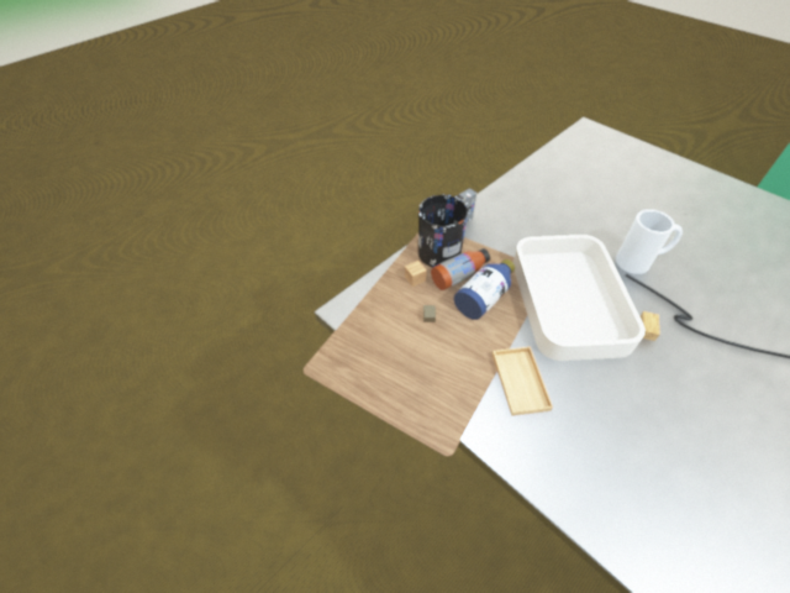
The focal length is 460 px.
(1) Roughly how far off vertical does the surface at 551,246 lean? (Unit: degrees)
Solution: 0 deg
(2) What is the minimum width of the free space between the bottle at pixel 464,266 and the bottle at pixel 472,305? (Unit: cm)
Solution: 0.8 centimeters
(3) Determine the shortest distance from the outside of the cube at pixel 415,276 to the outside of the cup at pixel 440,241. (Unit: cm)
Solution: 2.4 centimeters
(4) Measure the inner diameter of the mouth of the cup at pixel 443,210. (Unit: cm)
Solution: 9.1 centimeters
